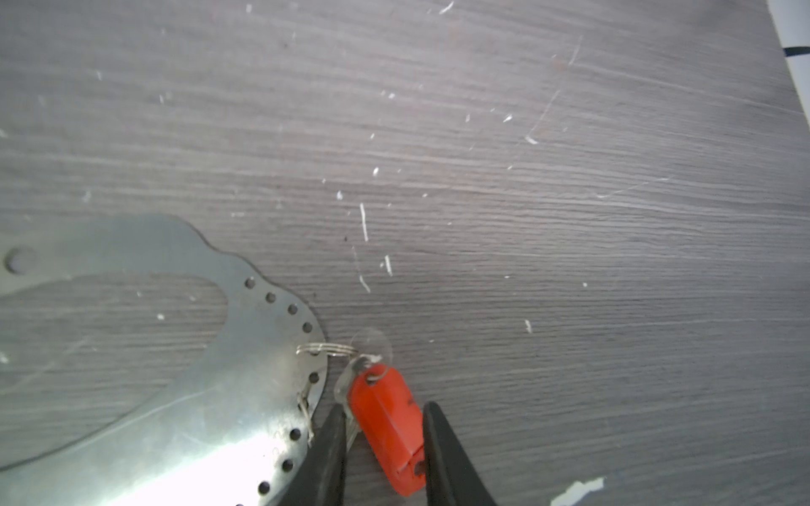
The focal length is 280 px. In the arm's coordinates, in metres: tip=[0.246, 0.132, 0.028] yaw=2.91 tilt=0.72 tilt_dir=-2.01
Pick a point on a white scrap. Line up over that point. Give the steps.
White scrap: pixel (580, 489)
Where the gripper would land: (392, 416)
Gap right in the image ≈ 0.090 m
Gap up in the image ≈ -0.038 m
Image right, in the arm's axes = (cos(yaw), sin(yaw)) = (cos(2.91), sin(2.91)) = (-0.973, 0.230)
Image up, in the arm's axes = (-sin(yaw), cos(yaw)) = (-0.230, -0.973)
Move = gap right × image right + gap up × image up = 0.090 × (-0.973, 0.230) + (-0.038) × (-0.230, -0.973) = (-0.079, 0.058) m
Goal = tip + move = (0.246, 0.132) + (-0.079, 0.058) = (0.167, 0.190) m
Distance to move = √((-0.079)² + 0.058²) = 0.098 m
Already lined up (within 0.02 m)? 0.098 ≥ 0.02, so no
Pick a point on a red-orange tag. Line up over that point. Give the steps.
Red-orange tag: pixel (386, 412)
Where the gripper would land: (392, 416)
Gap right in the image ≈ -0.002 m
Gap up in the image ≈ 0.001 m
Image right, in the arm's axes = (cos(yaw), sin(yaw)) = (cos(2.91), sin(2.91)) = (-0.973, 0.230)
Image up, in the arm's axes = (-sin(yaw), cos(yaw)) = (-0.230, -0.973)
Move = gap right × image right + gap up × image up = -0.002 × (-0.973, 0.230) + 0.001 × (-0.230, -0.973) = (0.002, -0.001) m
Goal = tip + move = (0.246, 0.132) + (0.002, -0.001) = (0.248, 0.131) m
Distance to move = √(0.002² + (-0.001)²) = 0.002 m
Already lined up (within 0.02 m)? 0.002 < 0.02, so yes
